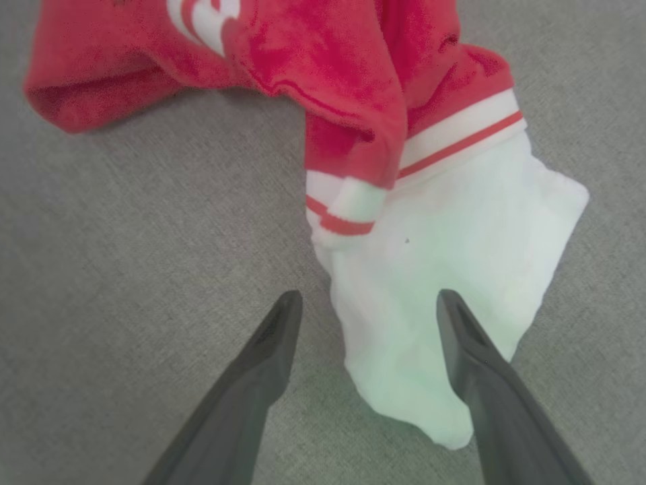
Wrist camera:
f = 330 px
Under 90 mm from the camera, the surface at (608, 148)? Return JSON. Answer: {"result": false}
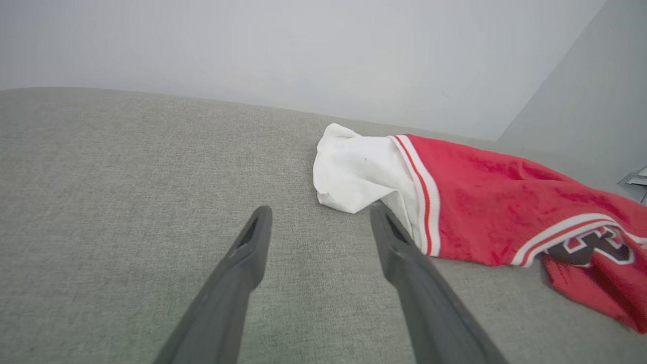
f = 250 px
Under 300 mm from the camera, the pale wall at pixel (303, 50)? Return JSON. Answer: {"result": false}
